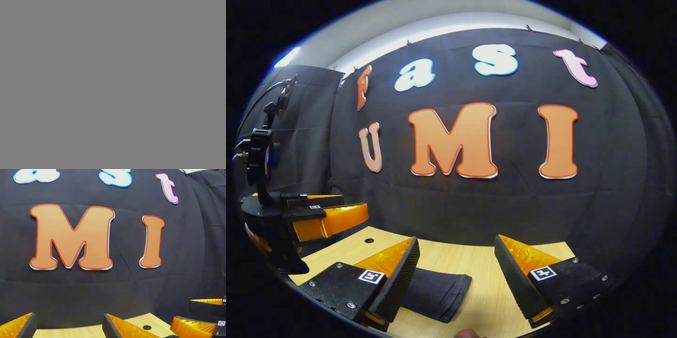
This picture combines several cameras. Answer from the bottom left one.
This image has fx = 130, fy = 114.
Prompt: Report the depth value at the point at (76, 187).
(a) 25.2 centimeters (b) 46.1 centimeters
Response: (b) 46.1 centimeters

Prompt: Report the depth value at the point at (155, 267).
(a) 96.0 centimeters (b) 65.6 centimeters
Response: (b) 65.6 centimeters

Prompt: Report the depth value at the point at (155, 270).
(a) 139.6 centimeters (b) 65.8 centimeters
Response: (b) 65.8 centimeters

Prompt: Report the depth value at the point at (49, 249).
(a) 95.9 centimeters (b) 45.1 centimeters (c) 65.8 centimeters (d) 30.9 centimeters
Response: (b) 45.1 centimeters

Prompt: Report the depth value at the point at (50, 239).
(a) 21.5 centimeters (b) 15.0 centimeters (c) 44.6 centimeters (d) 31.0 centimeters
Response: (c) 44.6 centimeters

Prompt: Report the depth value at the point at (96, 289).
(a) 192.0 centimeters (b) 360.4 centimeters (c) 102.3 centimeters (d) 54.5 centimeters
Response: (d) 54.5 centimeters

